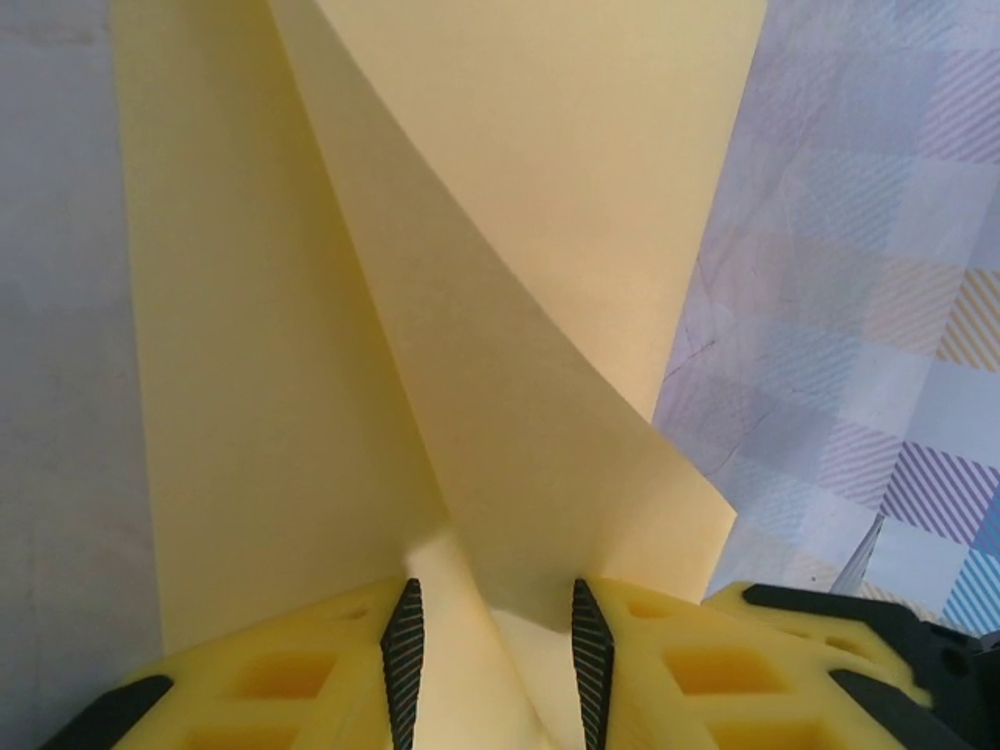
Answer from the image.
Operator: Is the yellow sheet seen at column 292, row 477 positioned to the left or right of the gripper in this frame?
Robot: Left
